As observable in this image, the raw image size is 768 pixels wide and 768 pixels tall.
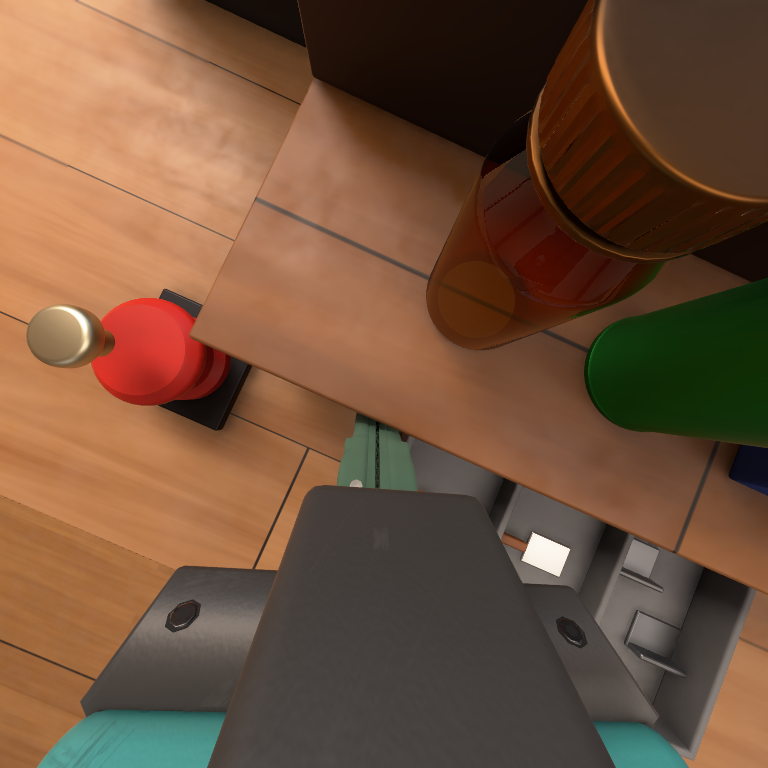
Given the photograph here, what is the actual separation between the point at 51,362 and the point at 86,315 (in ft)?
0.09

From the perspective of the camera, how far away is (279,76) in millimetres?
252

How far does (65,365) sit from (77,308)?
0.03 meters

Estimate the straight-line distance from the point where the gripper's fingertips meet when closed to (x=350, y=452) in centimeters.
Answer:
5.2

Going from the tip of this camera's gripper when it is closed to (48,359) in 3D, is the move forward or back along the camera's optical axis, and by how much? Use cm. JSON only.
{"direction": "back", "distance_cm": 3.4}

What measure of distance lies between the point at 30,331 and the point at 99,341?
0.03 m

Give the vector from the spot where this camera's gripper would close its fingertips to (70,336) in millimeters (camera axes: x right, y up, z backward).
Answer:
(-147, 46, 33)

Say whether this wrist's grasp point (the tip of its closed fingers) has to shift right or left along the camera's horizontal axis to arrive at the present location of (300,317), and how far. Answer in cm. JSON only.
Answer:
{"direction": "left", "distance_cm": 3.5}

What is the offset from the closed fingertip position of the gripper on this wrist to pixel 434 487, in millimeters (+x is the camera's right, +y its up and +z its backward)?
(49, -67, -73)

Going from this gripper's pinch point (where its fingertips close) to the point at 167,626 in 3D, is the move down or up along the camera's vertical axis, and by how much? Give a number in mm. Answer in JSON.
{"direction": "down", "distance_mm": 16}

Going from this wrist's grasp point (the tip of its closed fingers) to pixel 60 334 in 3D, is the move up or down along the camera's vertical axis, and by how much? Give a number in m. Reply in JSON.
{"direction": "up", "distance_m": 0.047}

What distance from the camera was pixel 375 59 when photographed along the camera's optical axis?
117mm

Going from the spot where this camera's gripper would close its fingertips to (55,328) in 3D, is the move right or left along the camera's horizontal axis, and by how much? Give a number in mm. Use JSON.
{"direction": "left", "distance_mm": 154}

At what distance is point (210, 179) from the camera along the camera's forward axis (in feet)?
0.81

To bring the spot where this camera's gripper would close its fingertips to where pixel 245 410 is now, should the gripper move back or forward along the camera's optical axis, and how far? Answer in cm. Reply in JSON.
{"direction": "forward", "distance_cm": 7.3}

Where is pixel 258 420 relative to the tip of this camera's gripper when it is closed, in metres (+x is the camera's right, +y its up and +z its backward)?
(-0.105, -0.009, -0.073)

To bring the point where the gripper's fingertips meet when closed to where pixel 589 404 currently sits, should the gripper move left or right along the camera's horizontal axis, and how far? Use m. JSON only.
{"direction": "right", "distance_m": 0.107}

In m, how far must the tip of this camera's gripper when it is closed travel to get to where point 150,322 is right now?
0.16

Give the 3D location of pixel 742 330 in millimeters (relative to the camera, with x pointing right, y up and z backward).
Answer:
(103, 15, -79)

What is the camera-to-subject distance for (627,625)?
24.2cm
